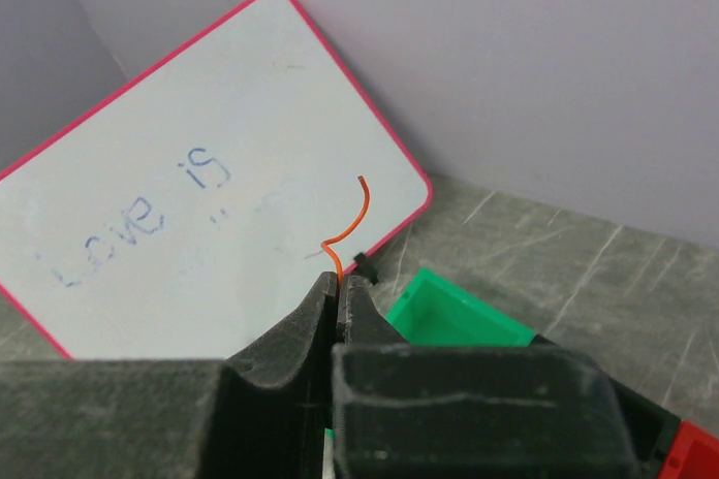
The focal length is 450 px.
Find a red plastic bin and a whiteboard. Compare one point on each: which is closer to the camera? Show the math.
Red plastic bin: at (704, 458), depth ≈ 34.0 cm
Whiteboard: at (147, 231), depth ≈ 46.2 cm
Comparison: 34.0 < 46.2
Closer to the camera: red plastic bin
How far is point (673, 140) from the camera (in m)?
0.410
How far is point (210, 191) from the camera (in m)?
0.474
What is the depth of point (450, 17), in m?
0.415
